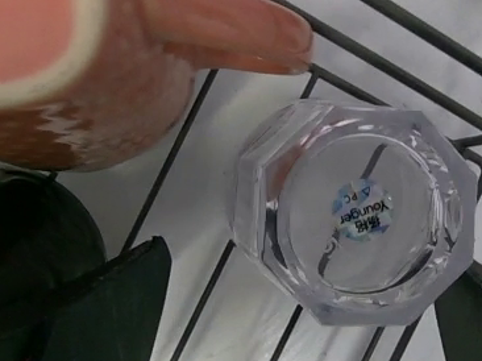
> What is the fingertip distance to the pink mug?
That's about 8.9 cm.
